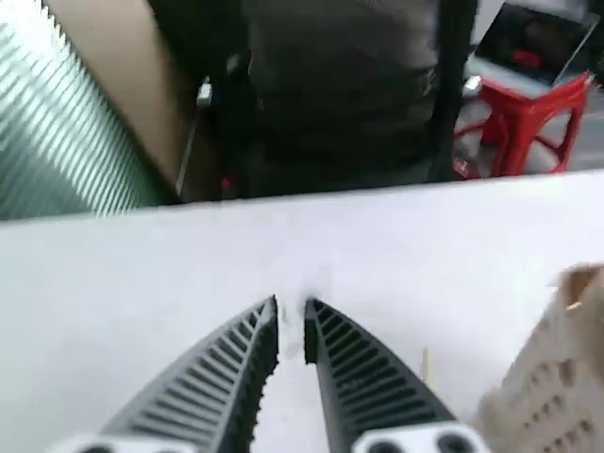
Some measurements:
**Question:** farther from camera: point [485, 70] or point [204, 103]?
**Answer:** point [485, 70]

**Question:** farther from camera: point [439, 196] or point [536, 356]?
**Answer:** point [439, 196]

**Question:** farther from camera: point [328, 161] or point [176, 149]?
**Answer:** point [176, 149]

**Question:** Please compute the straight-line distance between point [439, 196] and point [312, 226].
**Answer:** 14.1 centimetres

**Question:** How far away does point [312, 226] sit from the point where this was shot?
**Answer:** 44.5 centimetres

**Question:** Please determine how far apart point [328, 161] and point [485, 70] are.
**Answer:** 65.3 centimetres

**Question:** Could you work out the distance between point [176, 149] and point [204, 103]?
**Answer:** 46.6 centimetres

